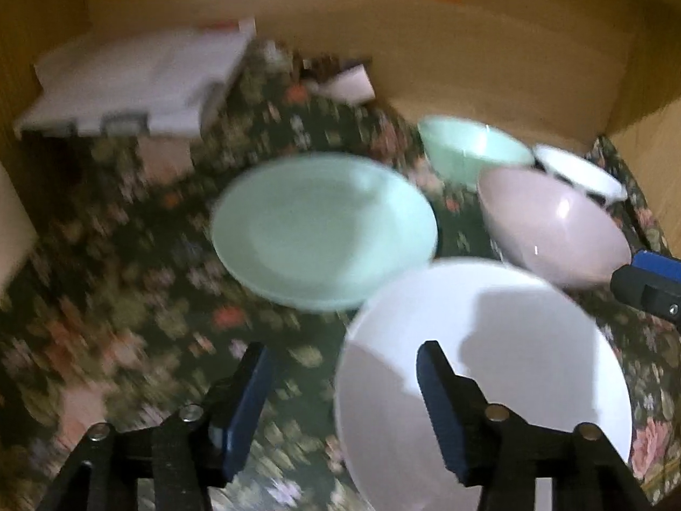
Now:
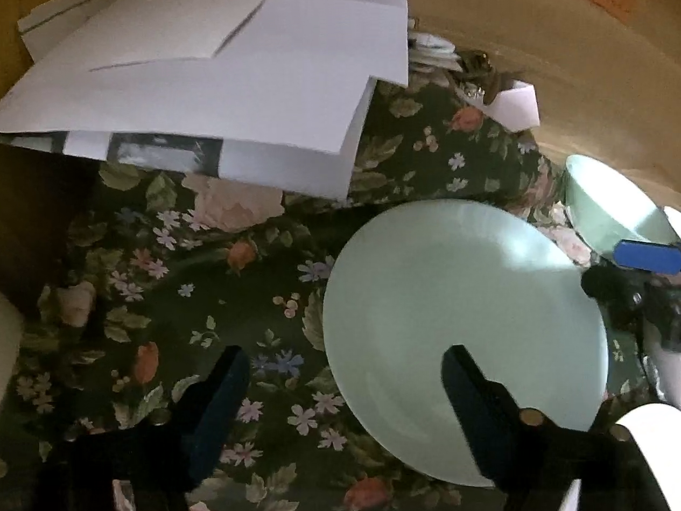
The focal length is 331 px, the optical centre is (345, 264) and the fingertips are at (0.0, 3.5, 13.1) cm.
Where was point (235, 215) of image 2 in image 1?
[167, 174]
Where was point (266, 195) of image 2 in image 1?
[182, 157]
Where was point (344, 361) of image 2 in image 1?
[225, 246]
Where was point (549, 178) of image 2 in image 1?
[397, 132]
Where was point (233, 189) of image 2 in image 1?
[163, 153]
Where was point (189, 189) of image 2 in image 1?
[140, 158]
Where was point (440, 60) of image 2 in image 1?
[276, 63]
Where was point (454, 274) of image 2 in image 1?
[308, 198]
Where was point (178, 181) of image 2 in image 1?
[133, 151]
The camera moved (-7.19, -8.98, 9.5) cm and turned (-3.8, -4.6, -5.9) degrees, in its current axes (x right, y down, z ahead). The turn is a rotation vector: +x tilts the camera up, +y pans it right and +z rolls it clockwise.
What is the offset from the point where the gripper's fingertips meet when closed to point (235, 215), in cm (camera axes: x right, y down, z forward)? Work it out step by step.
Same point in image 1: (167, 174)
Lens distortion: too large to triangulate
Estimated depth ≈ 16.7 cm
Right of the camera ≈ -5.8 cm
Down from the camera ≈ -2.6 cm
Offset = (right, down, depth) - fingertips = (-5.8, -2.6, 16.7) - (0.0, 3.5, 13.1) = (-5.8, -6.1, 3.6) cm
Between the fingers? no
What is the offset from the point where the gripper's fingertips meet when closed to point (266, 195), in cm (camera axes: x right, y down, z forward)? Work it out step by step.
Same point in image 1: (182, 157)
Lens distortion: too large to triangulate
Estimated depth ≈ 16.1 cm
Right of the camera ≈ -4.0 cm
Down from the camera ≈ -3.5 cm
Offset = (right, down, depth) - fingertips = (-4.0, -3.5, 16.1) - (0.0, 3.5, 13.1) = (-4.0, -7.0, 3.0) cm
Between the fingers? no
